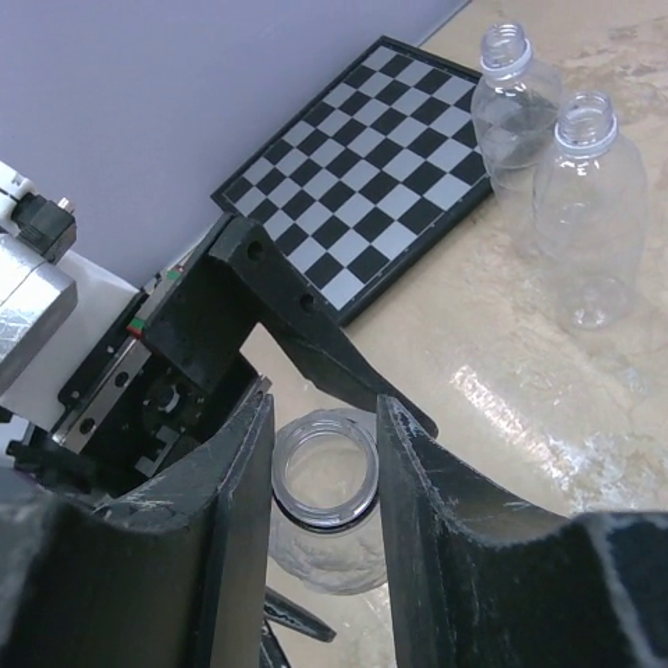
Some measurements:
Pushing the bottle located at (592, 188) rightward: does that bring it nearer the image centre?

no

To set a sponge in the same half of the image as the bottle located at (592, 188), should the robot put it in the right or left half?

right

